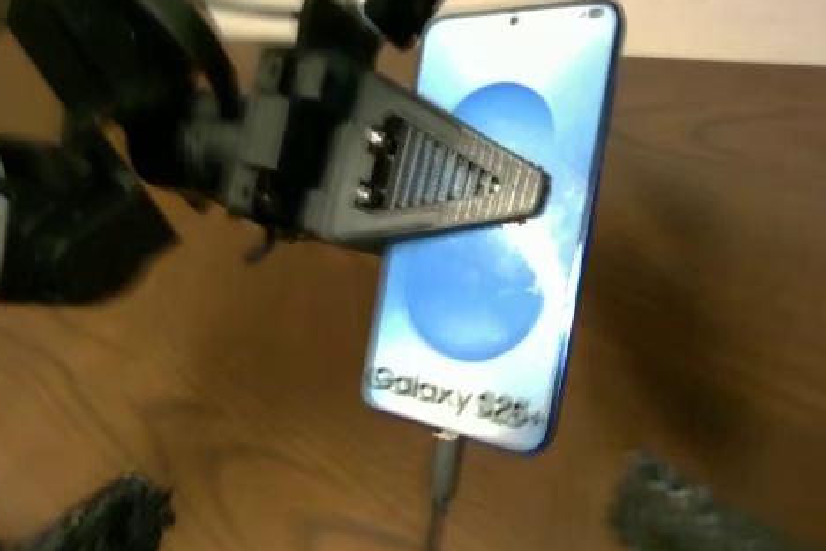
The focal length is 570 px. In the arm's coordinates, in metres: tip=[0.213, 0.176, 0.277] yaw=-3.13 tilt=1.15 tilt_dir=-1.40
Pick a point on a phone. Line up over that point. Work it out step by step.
Phone: pixel (473, 318)
Going straight down, the gripper lands: below the image
Error right in the image ~ 0.014 m
Error up in the image ~ 0.093 m
Image right, in the arm's axes = (cos(yaw), sin(yaw)) = (cos(-3.13), sin(-3.13)) = (-1.000, -0.012)
Image up, in the arm's axes = (-sin(yaw), cos(yaw)) = (0.012, -1.000)
Move = error right * image right + error up * image up = 0.014 * (-1.000, -0.012) + 0.093 * (0.012, -1.000) = (-0.013, -0.093) m
New position = tip + move = (0.213, 0.176) + (-0.013, -0.093) = (0.200, 0.083) m
Length of the move = sqrt((-0.013)**2 + (-0.093)**2) = 0.094 m
Already lined up (within 0.02 m)? 0.094 >= 0.02, so no
